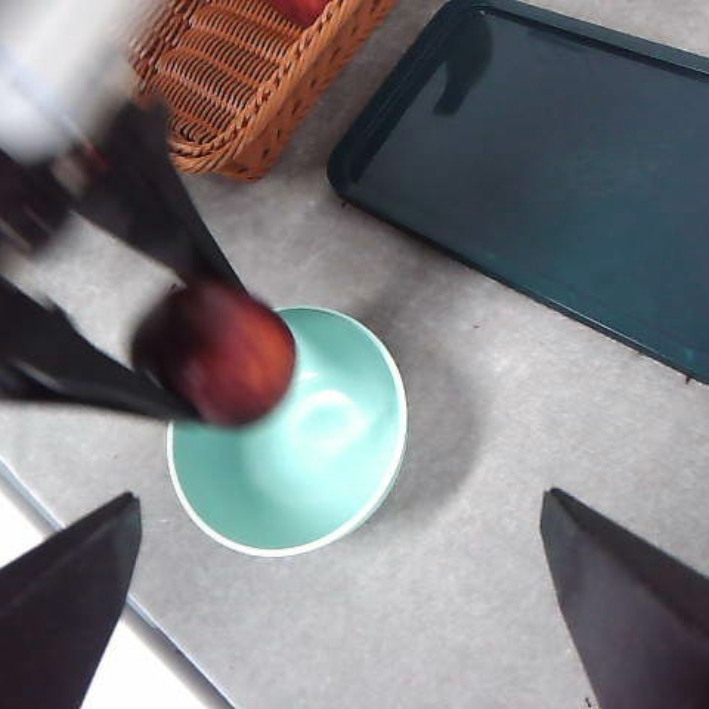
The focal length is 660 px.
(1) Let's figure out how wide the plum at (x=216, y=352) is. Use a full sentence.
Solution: The width across the plum at (x=216, y=352) works out to 0.054 meters.
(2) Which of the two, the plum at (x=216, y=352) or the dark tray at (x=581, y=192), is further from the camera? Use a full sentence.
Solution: Of the two, the plum at (x=216, y=352) and the dark tray at (x=581, y=192), the farther is the dark tray.
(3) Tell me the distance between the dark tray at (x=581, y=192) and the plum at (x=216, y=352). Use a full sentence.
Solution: The distance separating the dark tray at (x=581, y=192) and the plum at (x=216, y=352) is roughly 0.237 meters.
